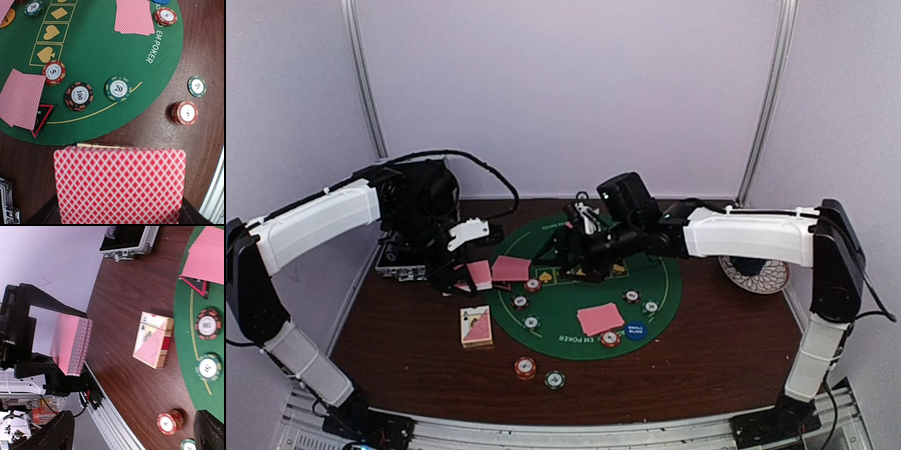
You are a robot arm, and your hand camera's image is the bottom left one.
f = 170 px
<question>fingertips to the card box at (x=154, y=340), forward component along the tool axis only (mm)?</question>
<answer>about 203 mm</answer>
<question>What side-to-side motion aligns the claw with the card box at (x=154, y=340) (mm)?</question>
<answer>right 39 mm</answer>
